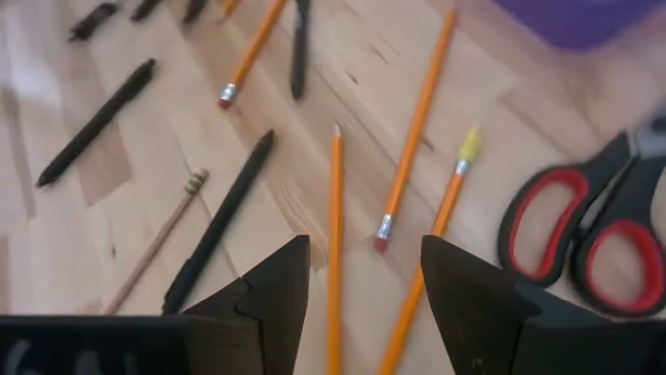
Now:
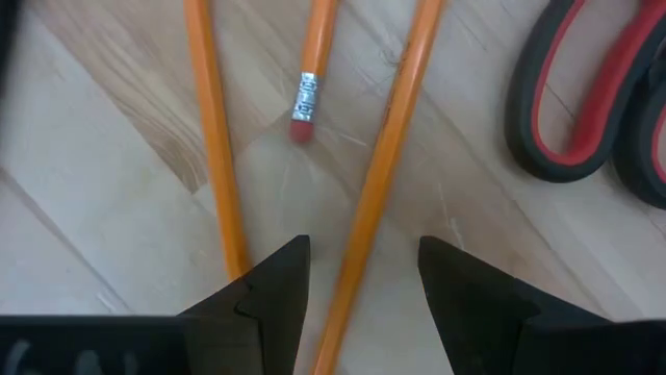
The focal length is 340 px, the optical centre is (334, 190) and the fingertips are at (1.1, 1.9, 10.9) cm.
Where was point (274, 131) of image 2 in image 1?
[365, 243]
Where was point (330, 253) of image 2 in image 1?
[388, 323]
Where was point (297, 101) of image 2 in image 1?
[380, 228]
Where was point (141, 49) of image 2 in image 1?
[305, 196]
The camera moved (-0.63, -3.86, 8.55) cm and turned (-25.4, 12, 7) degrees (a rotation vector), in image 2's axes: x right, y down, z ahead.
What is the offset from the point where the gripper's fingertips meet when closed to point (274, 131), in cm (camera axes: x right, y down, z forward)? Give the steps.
In image 1: (365, 243)
Lens distortion: small
Corrected for the turn = (365, 243) rotated by (25.4, -12, -7) degrees = (289, 89)
Parallax in y = 89 - 131 = -42 px
Pixels from centre = 89 - 190 = -101 px
Depth = (focal length * move down - pixels from centre * move ahead) / parallax = (340 * (-3.86) - (-101) * 8.55) / (-42) = (-1312.4 - (-863.55)) / (-42) = -448.85 / (-42) = 10.7 cm
Right of the camera = (x - centre x) * depth / focal length = (274 - 334) * 10.7 / 340 = -1.9 cm
Down from the camera = (y - centre y) * depth / focal length = (131 - 190) * 10.7 / 340 = -1.9 cm
From the fingertips = (right, down, depth) - fingertips = (-1.9, -1.9, 10.7) - (1.1, 1.9, 10.9) = (-3.0, -3.8, -0.2) cm
Would closing now pinch that exact spot? no
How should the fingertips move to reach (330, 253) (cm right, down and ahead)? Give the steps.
In image 1: (388, 323)
Lens distortion: small
Corrected for the turn = (388, 323) rotated by (25.4, -12, -7) degrees = (320, 163)
Parallax in y = 163 - 253 = -90 px
Pixels from centre = 163 - 190 = -27 px
Depth = (focal length * move down - pixels from centre * move ahead) / parallax = (340 * (-3.86) - (-27) * 8.55) / (-90) = (-1312.4 - (-230.85)) / (-90) = -1081.55 / (-90) = 12.0 cm
Right of the camera = (x - centre x) * depth / focal length = (330 - 334) * 12.0 / 340 = -0.1 cm
Down from the camera = (y - centre y) * depth / focal length = (253 - 190) * 12.0 / 340 = 2.2 cm
From the fingertips = (right, down, depth) - fingertips = (-0.1, 2.2, 12.0) - (1.1, 1.9, 10.9) = (-1.2, 0.3, 1.1) cm
Would closing now pinch that exact spot? maybe
